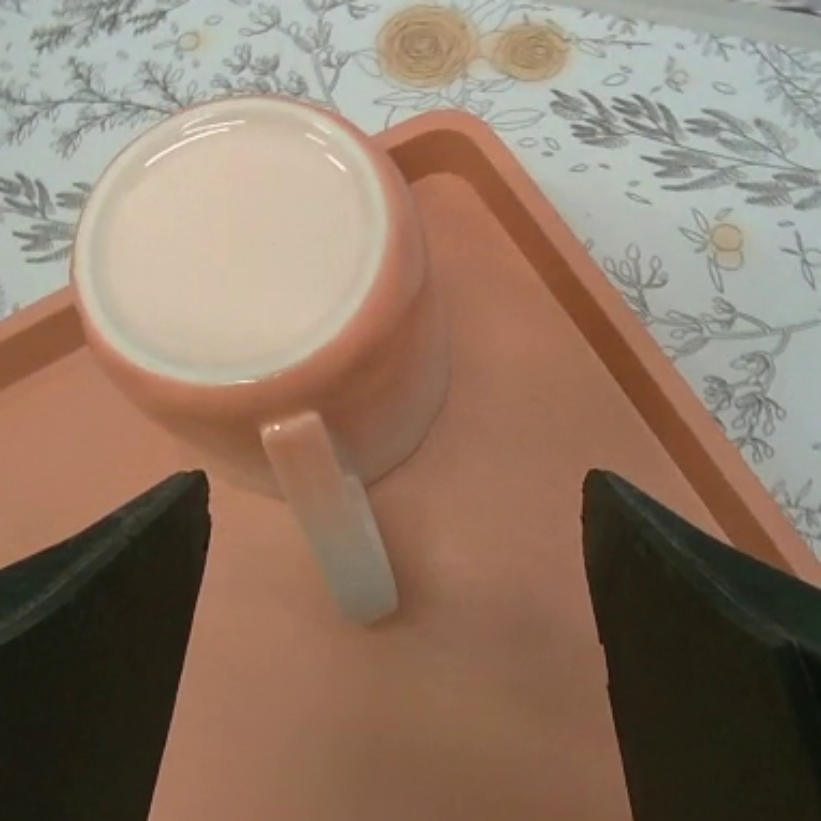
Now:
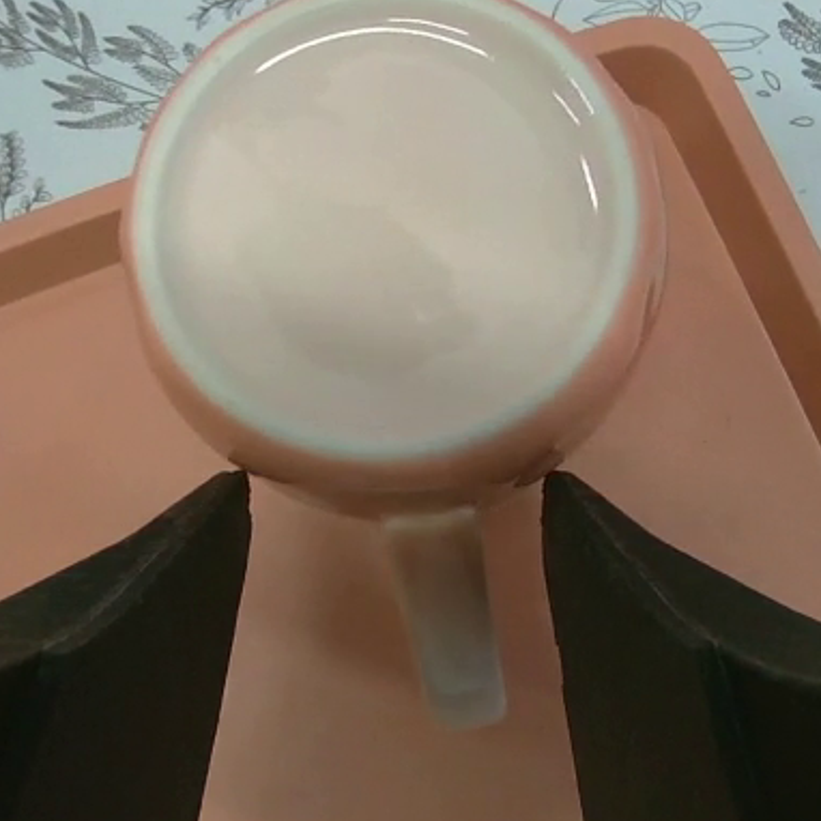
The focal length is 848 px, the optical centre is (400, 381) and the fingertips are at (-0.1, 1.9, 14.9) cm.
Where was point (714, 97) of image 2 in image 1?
[491, 155]
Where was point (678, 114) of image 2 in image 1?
[476, 175]
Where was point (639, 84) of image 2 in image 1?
[445, 158]
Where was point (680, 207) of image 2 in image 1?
[489, 238]
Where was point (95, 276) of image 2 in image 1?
[66, 359]
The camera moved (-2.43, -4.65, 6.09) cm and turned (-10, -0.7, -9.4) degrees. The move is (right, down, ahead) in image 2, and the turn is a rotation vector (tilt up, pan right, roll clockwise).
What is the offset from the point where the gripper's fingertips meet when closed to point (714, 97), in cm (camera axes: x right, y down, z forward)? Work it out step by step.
Match in image 1: (491, 155)
Lens distortion: small
With the camera's turn undone = (491, 155) rotated by (10, 0.7, 9.4) degrees = (558, 8)
Parallax in x = 558 - 714 = -156 px
Pixels from centre = 558 - 400 = 158 px
Depth = (focal length · move right - pixels from centre · move ahead) / parallax = (848 · (-2.43) - 158 · 6.09) / (-156) = (-2060.64 - 962.22) / (-156) = -3022.86 / (-156) = 19.4 cm
Right of the camera = (x - centre x) · depth / focal length = (714 - 400) · 19.4 / 848 = 7.2 cm
Down from the camera = (y - centre y) · depth / focal length = (97 - 381) · 19.4 / 848 = -6.5 cm
From the fingertips = (right, down, depth) - fingertips = (7.2, -6.5, 19.4) - (-0.1, 1.9, 14.9) = (7.3, -8.4, 4.5) cm
Between the fingers? no
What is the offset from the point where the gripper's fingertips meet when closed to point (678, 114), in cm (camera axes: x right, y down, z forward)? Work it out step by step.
Match in image 1: (476, 175)
Lens distortion: small
With the camera's turn undone = (476, 175) rotated by (10, 0.7, 9.4) degrees = (539, 27)
Parallax in x = 539 - 678 = -139 px
Pixels from centre = 539 - 400 = 139 px
Depth = (focal length · move right - pixels from centre · move ahead) / parallax = (848 · (-2.43) - 139 · 6.09) / (-139) = (-2060.64 - 846.51) / (-139) = -2907.15 / (-139) = 20.9 cm
Right of the camera = (x - centre x) · depth / focal length = (678 - 400) · 20.9 / 848 = 6.9 cm
Down from the camera = (y - centre y) · depth / focal length = (114 - 381) · 20.9 / 848 = -6.6 cm
From the fingertips = (right, down, depth) - fingertips = (6.9, -6.6, 20.9) - (-0.1, 1.9, 14.9) = (7.0, -8.5, 6.0) cm
Between the fingers? no
